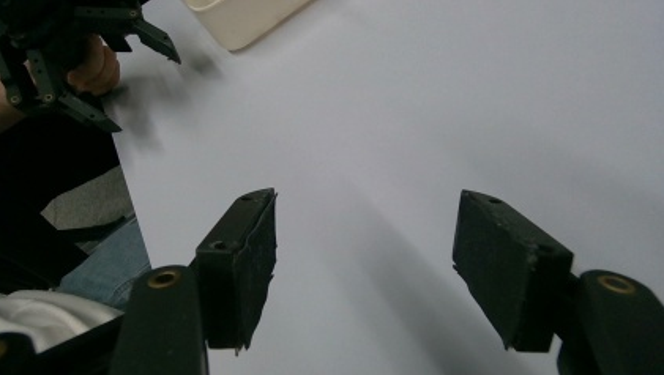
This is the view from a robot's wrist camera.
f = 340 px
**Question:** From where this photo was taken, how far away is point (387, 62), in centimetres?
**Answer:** About 24.2cm

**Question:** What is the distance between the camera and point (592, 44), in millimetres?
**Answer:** About 187mm

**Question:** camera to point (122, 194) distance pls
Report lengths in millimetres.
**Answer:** About 1343mm

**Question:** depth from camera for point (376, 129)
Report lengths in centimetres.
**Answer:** About 21.1cm

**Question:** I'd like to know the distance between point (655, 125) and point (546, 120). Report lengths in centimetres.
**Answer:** About 4.2cm

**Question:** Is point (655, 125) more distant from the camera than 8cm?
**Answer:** Yes

